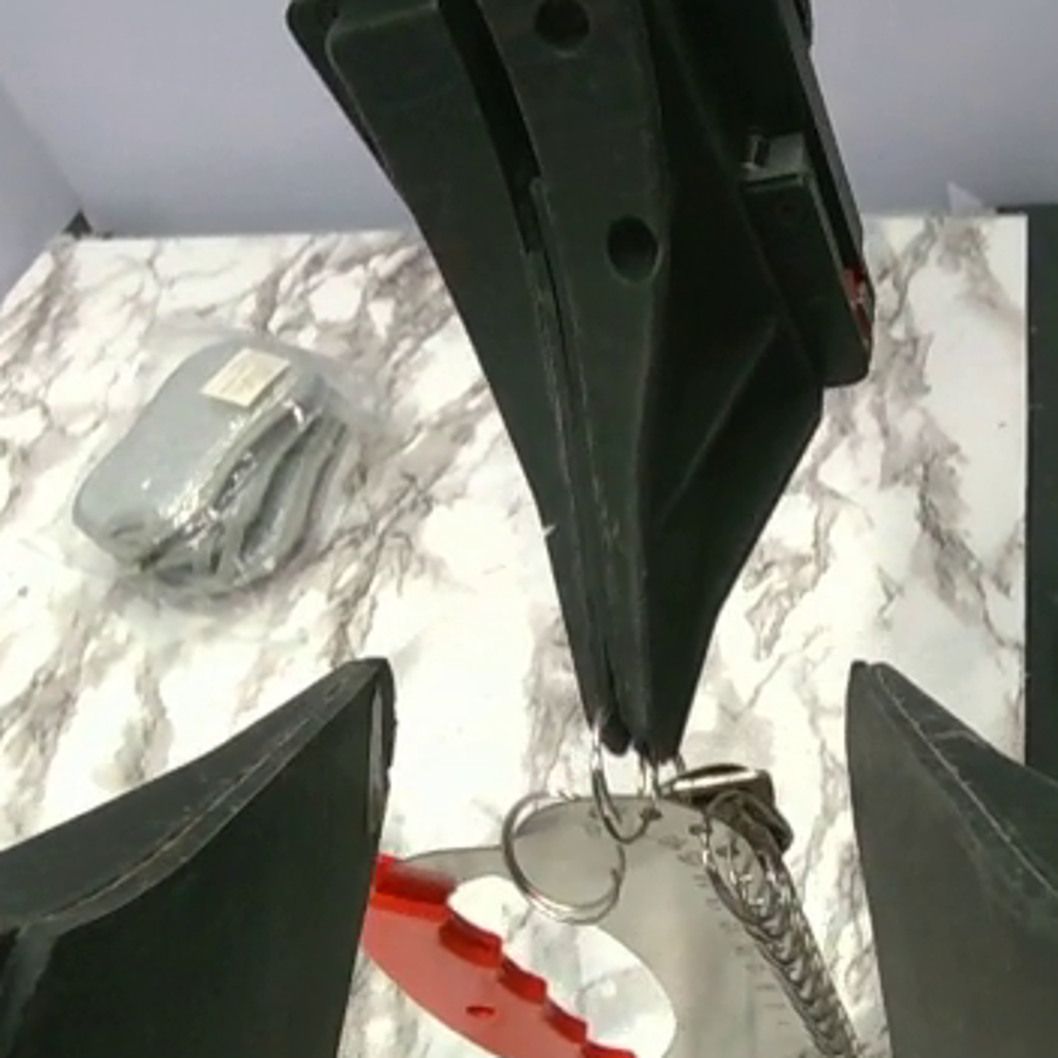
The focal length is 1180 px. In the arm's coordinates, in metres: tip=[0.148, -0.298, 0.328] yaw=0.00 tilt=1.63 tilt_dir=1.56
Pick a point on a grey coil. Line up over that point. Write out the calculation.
Grey coil: at (773, 909)
Where the gripper would land: below the picture
Gap right in the picture ≈ 0.011 m
Gap up in the picture ≈ 0.012 m
Picture right, in the arm's axes = (cos(yaw), sin(yaw)) = (cos(0.00), sin(0.00)) = (1.000, 0.000)
Picture up, in the arm's axes = (-sin(yaw), cos(yaw)) = (0.000, 1.000)
Move = gap right × picture right + gap up × picture up = 0.011 × (1.000, 0.000) + 0.012 × (0.000, 1.000) = (0.011, 0.012) m
Target = tip + move = (0.148, -0.298) + (0.011, 0.012) = (0.159, -0.286) m
Length of the move = √(0.011² + 0.012²) = 0.016 m
Lined up before the move (within 0.02 m)? 0.016 < 0.02, so yes
